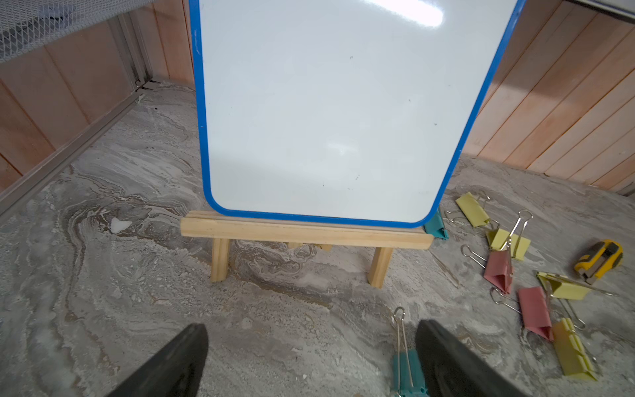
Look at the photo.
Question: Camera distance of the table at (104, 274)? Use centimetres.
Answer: 21.5 cm

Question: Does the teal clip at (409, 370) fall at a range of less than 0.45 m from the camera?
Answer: Yes

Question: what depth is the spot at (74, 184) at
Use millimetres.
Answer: 265 mm

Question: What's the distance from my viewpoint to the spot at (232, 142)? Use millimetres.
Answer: 163 mm

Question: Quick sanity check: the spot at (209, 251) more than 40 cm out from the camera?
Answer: No

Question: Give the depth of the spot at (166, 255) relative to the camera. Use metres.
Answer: 0.236 m

